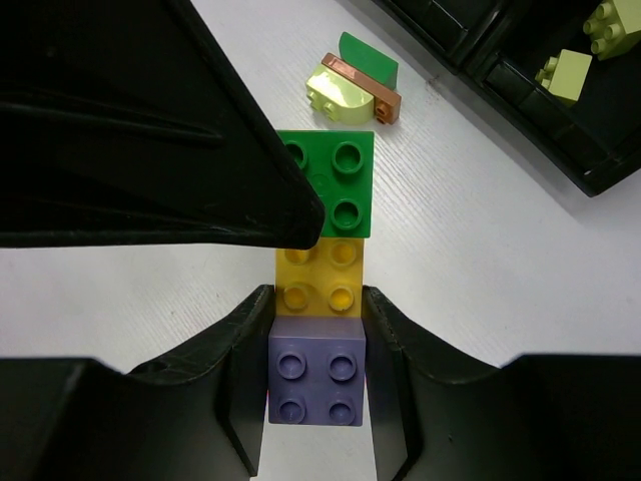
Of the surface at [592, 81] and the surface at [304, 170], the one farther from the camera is the surface at [592, 81].
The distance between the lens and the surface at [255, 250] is 302mm.
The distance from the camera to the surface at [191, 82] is 77mm.
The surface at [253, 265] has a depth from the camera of 301mm.
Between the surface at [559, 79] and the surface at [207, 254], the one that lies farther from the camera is the surface at [207, 254].
